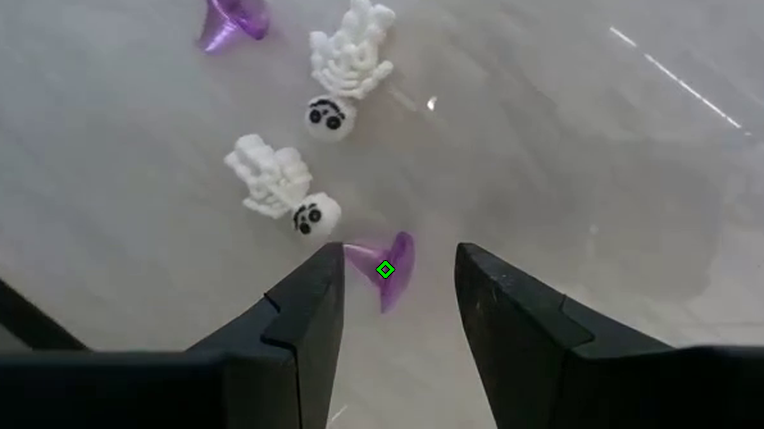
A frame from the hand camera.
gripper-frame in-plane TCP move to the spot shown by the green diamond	left by 6 millimetres, down by 5 millimetres
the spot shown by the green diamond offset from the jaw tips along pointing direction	9 millimetres
